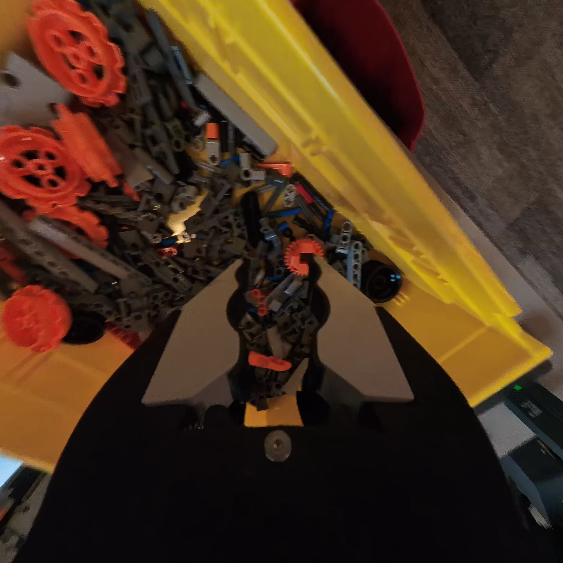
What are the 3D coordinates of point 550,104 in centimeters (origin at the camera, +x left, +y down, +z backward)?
(-89.2, -58.7, -78.4)

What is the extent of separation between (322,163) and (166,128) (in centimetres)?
9.4

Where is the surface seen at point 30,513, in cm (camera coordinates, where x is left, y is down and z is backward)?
(21.7, 20.0, -20.4)

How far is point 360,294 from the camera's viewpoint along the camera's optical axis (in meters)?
0.10

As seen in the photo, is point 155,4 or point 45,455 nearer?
point 155,4

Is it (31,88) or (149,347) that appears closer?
(149,347)

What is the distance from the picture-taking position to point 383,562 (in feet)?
0.12

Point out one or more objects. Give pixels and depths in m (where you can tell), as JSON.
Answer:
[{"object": "black tyre", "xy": [381, 281], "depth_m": 0.188}, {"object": "yellow bin", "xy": [335, 122], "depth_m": 0.078}, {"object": "green light", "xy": [517, 388], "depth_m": 0.244}, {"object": "grey connector", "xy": [286, 291], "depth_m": 0.187}, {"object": "small orange gear", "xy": [303, 254]}]

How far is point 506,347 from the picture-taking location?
0.12 metres

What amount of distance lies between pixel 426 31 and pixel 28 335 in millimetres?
1089

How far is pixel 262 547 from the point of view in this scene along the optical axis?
0.125ft

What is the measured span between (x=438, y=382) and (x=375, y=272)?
123 millimetres

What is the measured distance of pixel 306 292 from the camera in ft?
0.63

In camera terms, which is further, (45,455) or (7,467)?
(7,467)

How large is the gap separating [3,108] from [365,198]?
18.1cm

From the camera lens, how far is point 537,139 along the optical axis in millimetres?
825

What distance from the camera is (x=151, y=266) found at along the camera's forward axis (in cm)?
16.8

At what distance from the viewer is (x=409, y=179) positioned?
3.03 inches
